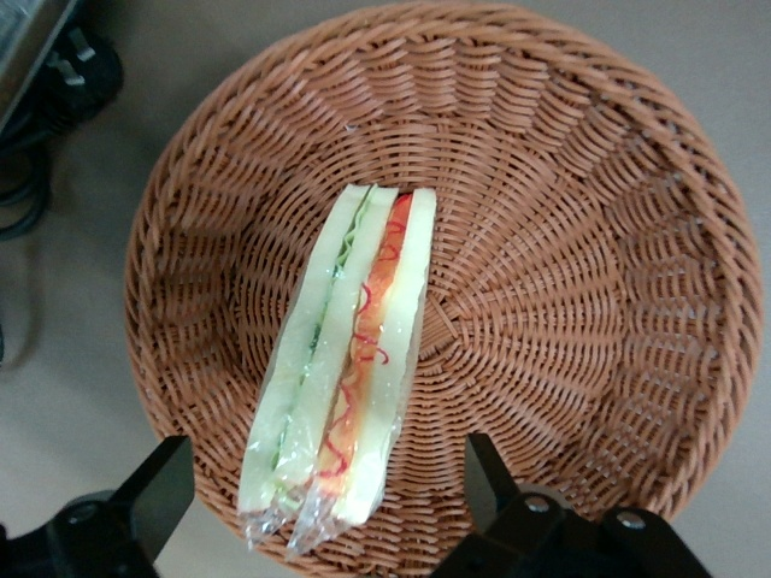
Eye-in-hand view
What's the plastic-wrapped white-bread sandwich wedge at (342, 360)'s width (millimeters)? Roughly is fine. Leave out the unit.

55

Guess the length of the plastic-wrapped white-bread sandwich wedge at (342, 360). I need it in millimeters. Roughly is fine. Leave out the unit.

160

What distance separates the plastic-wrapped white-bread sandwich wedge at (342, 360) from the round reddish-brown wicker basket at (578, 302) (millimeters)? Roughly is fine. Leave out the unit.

134

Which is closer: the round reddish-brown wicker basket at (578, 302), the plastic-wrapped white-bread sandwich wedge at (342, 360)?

plastic-wrapped white-bread sandwich wedge

